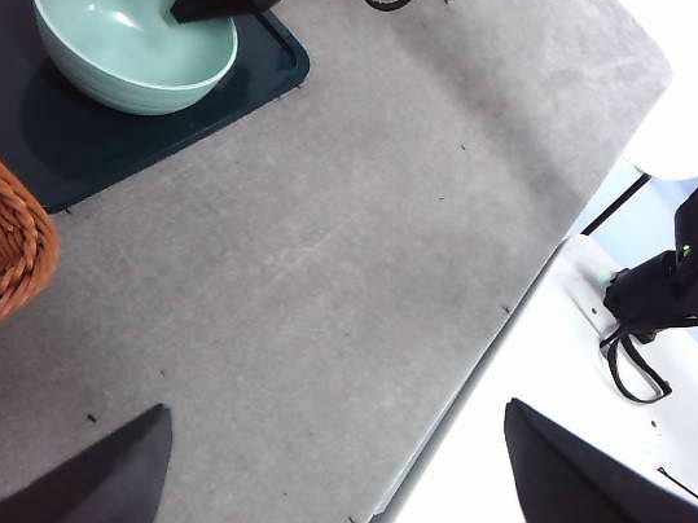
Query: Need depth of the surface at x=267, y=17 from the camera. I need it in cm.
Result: Approx. 49.1 cm.
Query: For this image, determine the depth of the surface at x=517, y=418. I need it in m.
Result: Approx. 0.112 m.
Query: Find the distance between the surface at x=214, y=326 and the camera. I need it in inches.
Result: Approx. 14.0 in.
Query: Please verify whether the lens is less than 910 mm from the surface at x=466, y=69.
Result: Yep.
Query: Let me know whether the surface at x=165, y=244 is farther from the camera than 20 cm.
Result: Yep.
